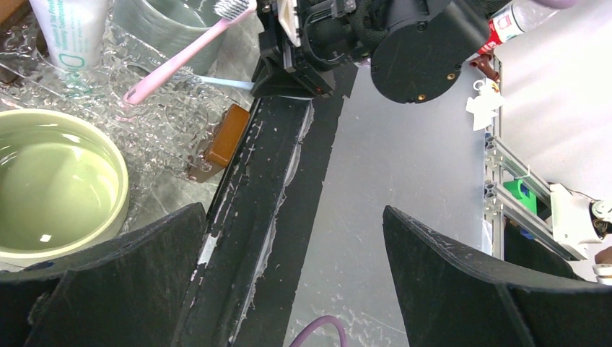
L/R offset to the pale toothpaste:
left: 141 mm
